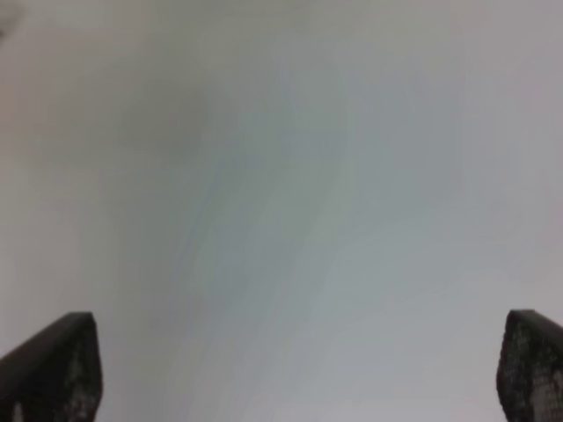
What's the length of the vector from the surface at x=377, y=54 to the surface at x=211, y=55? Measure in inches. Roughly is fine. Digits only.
5
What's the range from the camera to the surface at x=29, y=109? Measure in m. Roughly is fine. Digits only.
0.36
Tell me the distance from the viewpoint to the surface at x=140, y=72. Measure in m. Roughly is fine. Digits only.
0.37
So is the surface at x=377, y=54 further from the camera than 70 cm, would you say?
No.
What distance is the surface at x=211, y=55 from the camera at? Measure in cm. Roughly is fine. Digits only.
37
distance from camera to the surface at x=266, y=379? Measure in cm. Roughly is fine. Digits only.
34
